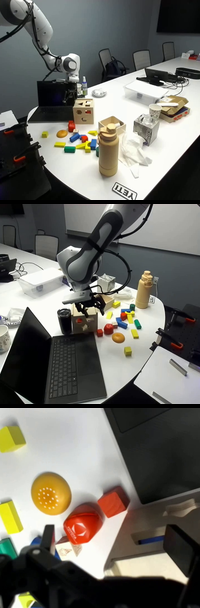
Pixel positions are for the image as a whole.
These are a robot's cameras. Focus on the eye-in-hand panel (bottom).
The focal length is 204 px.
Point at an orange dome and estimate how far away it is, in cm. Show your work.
Pixel: (51, 493)
Endpoints: (35, 478), (66, 509)
Size in the image = √((66 − 35)² + (509 − 478)²) = 44 px
Physical size ≈ 6.8 cm
Depth = focal length × physical size / size in the image = 204 × 6.8 / 44 = 31.5 cm
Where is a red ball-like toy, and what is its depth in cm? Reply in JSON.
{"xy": [83, 525], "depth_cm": 26.9}
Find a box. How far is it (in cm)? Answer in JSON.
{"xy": [147, 519], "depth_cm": 22.3}
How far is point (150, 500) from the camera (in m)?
0.255
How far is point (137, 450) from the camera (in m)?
0.240
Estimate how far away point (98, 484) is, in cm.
28.5
